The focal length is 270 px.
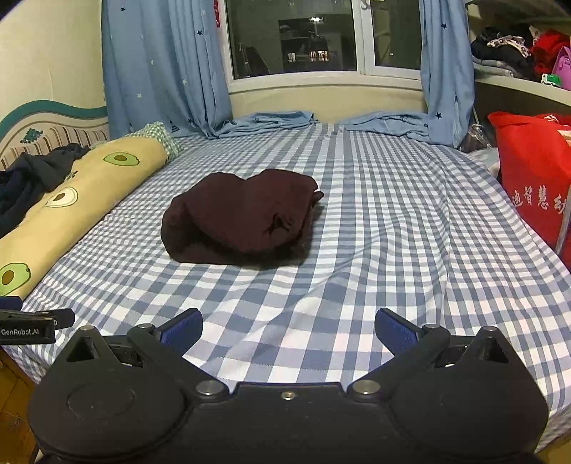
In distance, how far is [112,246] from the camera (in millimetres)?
537

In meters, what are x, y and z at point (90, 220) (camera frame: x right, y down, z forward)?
(-0.584, -0.080, 0.626)

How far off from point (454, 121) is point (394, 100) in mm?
404

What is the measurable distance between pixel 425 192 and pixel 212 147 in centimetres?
95.6

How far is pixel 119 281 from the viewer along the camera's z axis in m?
0.425

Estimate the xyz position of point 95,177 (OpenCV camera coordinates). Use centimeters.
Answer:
(-62.7, -22.6, 67.6)

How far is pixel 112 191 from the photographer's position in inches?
28.27

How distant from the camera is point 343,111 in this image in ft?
4.388

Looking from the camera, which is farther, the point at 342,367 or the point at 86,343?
the point at 342,367

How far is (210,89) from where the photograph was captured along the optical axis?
1.192 metres

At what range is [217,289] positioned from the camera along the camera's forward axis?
1.269ft

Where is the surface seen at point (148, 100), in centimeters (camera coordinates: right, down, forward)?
(-91.8, -96.2, 137.2)

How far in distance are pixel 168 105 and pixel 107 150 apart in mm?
768

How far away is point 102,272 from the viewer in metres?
0.457

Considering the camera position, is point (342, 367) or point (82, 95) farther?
point (82, 95)

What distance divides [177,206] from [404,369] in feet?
1.348

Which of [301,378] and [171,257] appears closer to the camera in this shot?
[301,378]

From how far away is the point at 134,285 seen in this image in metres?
0.411

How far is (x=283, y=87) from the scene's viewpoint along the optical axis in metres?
1.299

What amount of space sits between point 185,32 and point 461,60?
1.378m

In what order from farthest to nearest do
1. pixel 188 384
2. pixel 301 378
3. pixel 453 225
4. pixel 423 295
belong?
pixel 453 225 → pixel 423 295 → pixel 301 378 → pixel 188 384

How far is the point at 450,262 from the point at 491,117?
512 mm

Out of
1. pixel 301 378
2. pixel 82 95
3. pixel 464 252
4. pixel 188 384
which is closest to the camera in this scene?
pixel 188 384
